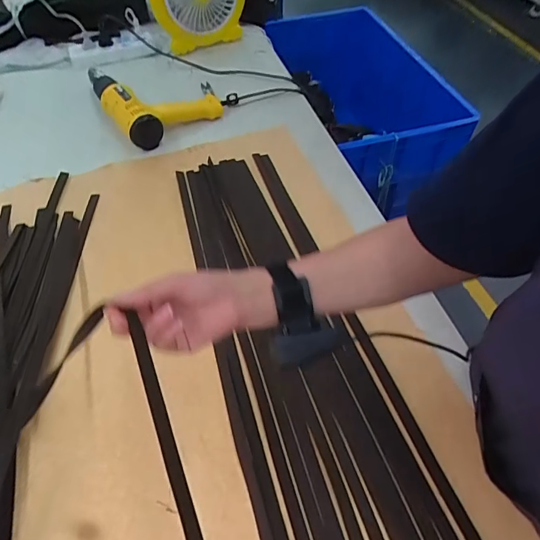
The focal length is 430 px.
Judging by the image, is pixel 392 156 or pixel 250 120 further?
pixel 392 156

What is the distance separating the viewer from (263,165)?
803mm

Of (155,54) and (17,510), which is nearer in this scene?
(17,510)

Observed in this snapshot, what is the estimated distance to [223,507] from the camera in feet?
1.546

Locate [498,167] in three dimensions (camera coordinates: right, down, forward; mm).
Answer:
(179, -80, 336)

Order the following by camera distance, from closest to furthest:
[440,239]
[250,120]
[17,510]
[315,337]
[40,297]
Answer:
[440,239]
[315,337]
[17,510]
[40,297]
[250,120]

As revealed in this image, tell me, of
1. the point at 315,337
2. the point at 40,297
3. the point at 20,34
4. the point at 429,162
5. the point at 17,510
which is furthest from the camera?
the point at 429,162

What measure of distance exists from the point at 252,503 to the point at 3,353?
0.372 m

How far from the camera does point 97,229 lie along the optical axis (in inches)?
29.22

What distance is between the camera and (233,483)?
19.14 inches

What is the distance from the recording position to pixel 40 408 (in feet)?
1.740

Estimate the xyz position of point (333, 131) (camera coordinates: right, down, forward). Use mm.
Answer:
(213, -463, 1440)

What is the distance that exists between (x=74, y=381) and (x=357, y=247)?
394 millimetres

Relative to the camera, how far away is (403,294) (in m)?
0.440

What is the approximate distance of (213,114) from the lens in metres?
0.875

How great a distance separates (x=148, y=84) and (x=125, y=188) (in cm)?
44.7

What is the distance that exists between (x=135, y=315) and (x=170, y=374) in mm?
210

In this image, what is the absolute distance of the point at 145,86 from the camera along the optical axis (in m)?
1.107

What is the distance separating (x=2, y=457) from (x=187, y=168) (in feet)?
1.755

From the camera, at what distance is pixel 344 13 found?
5.584 ft

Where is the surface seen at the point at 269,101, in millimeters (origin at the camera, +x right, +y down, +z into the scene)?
(-1, -368, 938)

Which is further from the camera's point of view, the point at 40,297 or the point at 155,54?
the point at 155,54

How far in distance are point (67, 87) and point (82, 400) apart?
0.656 meters
